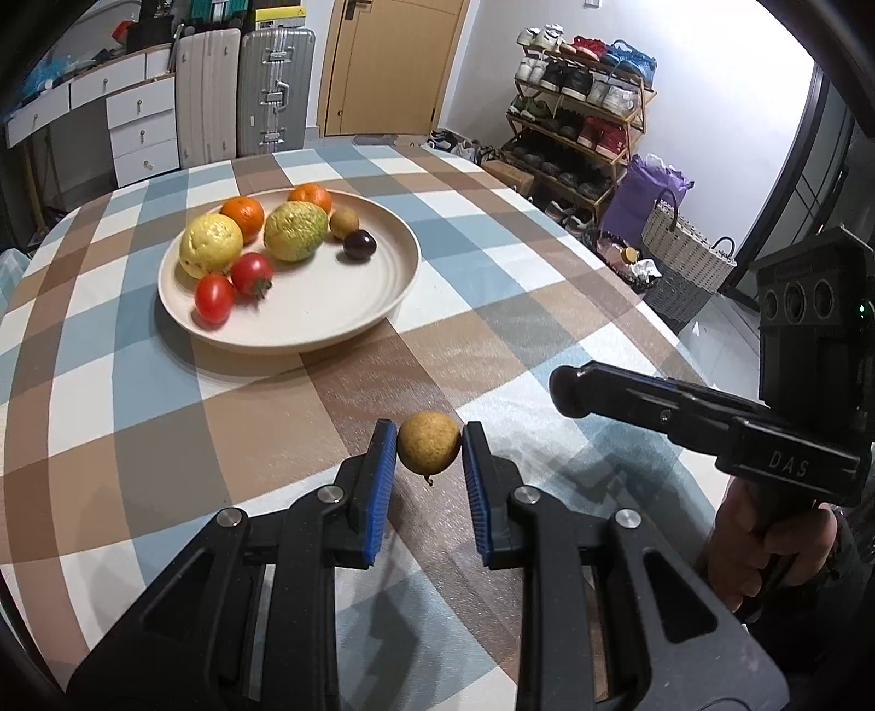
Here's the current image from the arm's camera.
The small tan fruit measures 2.4 cm across.
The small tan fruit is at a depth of 11.7 cm.
